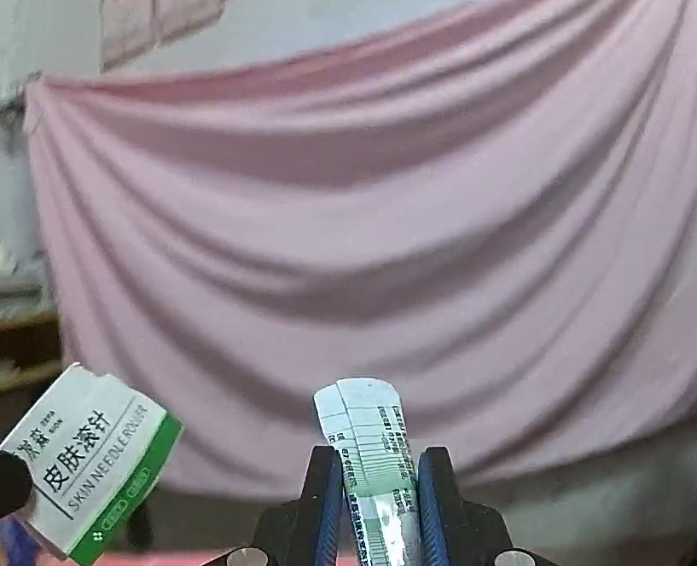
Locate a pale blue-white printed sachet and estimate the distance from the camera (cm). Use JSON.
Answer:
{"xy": [382, 525], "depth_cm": 10.7}

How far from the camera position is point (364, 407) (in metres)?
0.134

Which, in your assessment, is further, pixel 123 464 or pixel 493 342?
pixel 493 342

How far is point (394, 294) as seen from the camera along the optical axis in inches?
40.13

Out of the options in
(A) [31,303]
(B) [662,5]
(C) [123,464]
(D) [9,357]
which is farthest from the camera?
(A) [31,303]

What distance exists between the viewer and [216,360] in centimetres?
110.7

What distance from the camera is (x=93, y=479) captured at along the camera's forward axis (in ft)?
0.470

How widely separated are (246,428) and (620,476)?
2.714ft

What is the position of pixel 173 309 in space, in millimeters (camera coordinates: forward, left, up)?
(1123, 389, -55)

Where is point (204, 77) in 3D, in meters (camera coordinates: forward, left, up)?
(1.111, 0.332, 0.474)

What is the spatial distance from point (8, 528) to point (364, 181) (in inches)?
34.85

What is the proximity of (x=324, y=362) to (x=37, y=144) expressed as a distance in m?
0.959

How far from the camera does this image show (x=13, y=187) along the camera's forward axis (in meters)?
1.387

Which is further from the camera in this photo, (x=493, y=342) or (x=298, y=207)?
(x=298, y=207)

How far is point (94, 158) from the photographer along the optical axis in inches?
46.57

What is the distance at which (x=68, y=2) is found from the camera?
1311 millimetres

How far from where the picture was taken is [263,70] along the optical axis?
42.49 inches

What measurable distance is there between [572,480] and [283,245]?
792 mm
